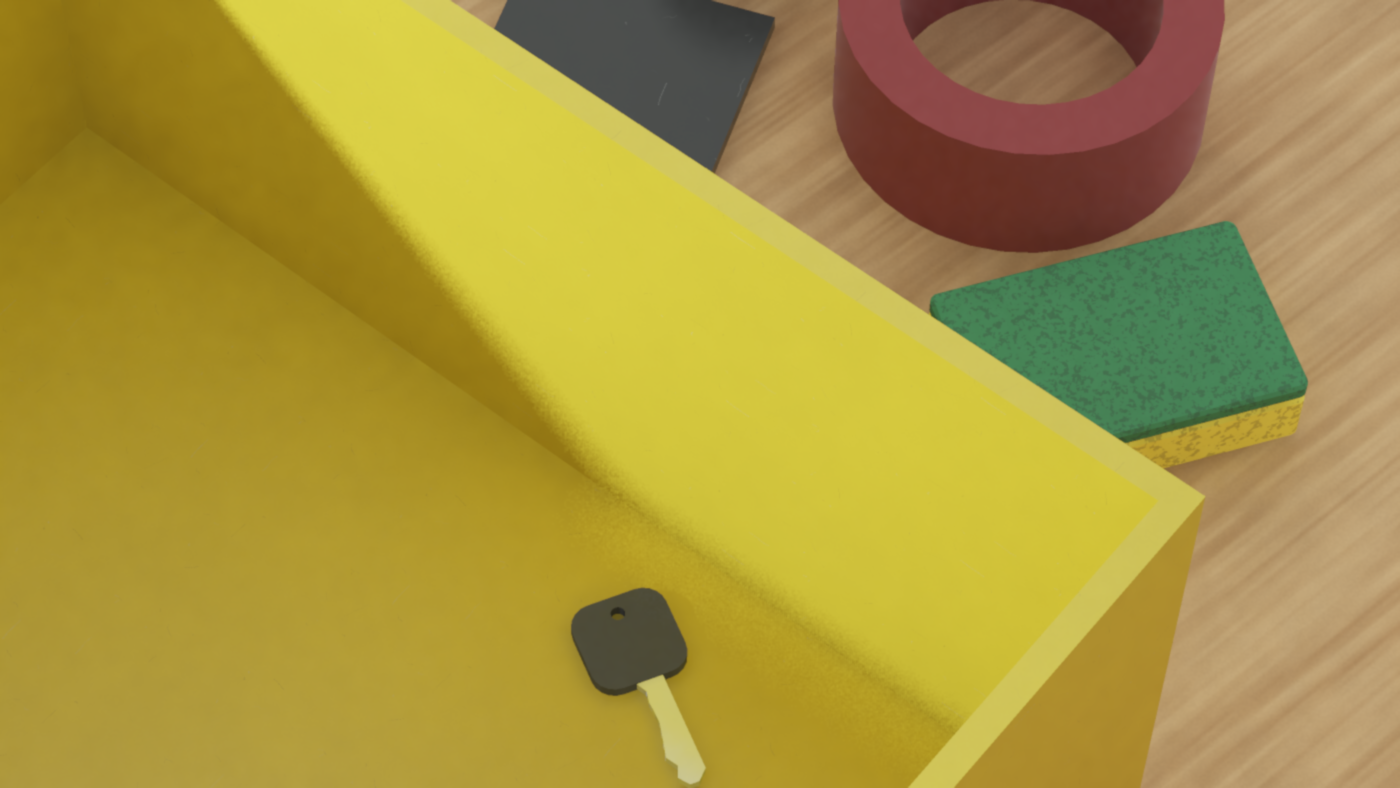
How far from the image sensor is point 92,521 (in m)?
1.083

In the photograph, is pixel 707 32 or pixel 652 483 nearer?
pixel 652 483

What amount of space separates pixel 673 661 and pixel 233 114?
19.4 cm

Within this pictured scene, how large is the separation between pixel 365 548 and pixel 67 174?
0.157 meters

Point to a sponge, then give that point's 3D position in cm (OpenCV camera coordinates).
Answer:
(1146, 342), at (12.4, -1.4, 109.0)

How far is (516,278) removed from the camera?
1.035m

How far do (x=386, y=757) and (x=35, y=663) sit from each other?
100 mm

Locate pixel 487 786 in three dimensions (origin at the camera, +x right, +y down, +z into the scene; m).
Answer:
(-0.056, 0.104, 1.040)

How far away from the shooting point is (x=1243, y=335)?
1.092 metres

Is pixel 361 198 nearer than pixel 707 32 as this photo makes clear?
Yes

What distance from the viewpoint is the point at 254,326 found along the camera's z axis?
44.04 inches

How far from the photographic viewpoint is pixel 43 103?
1130mm

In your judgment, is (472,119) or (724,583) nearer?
(472,119)

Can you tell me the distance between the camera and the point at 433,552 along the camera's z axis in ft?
3.539

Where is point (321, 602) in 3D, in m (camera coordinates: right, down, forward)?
(-0.103, 0.057, 1.070)

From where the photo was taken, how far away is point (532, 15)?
1.178 m

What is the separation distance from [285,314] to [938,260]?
0.620ft

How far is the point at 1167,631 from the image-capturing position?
94.0 cm
